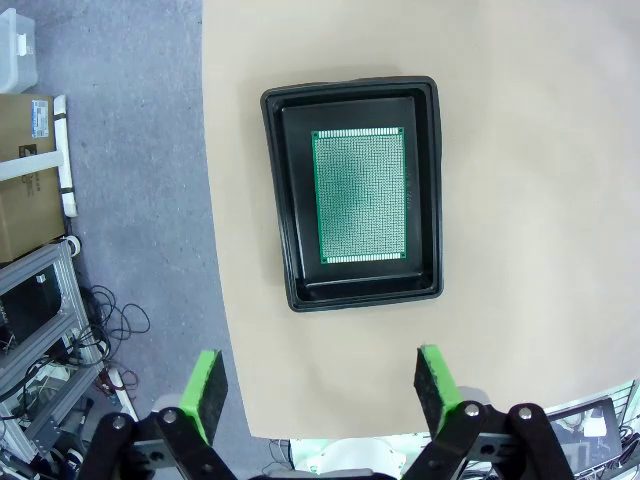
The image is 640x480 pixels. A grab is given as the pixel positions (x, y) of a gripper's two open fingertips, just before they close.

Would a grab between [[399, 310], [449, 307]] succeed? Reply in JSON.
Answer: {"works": false, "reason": "misses"}

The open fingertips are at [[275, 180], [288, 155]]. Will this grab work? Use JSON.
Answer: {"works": false, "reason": "too_narrow"}

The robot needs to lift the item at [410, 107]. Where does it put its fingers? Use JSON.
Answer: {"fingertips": [[408, 190], [444, 188]]}

